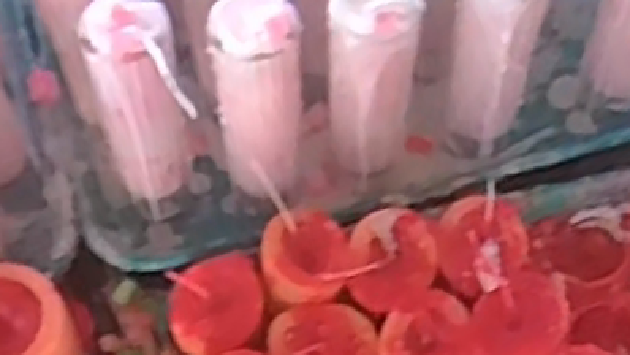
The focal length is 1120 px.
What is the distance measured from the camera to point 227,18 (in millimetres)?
504

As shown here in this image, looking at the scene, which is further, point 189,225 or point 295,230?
point 189,225

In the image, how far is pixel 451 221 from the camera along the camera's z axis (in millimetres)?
586

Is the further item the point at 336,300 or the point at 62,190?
the point at 62,190

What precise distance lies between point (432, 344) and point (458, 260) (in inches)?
1.83

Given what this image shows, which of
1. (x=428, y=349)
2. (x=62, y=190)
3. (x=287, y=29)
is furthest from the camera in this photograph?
(x=62, y=190)

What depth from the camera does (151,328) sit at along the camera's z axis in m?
0.61

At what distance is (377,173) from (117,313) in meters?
0.17

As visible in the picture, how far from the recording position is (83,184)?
0.63 meters

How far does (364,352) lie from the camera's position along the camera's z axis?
1.821ft

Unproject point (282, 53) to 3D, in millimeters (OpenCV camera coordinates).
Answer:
(-15, -56, 508)

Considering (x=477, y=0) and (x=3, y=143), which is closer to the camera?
(x=477, y=0)

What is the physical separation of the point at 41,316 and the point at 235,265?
10.2 centimetres

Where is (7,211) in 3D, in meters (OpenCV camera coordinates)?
(-0.178, 0.020, 0.640)

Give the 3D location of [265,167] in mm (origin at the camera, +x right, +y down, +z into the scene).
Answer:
(-26, -5, 573)

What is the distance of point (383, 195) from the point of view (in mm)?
636

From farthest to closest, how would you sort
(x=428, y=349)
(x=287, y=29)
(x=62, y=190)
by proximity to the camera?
(x=62, y=190), (x=428, y=349), (x=287, y=29)

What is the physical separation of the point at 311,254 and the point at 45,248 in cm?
16.4

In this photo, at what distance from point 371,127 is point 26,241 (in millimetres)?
214

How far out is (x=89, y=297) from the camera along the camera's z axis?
619 mm

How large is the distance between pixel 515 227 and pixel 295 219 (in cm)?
11.5

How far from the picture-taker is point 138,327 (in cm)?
61.6

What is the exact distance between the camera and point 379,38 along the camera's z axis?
50.8 cm
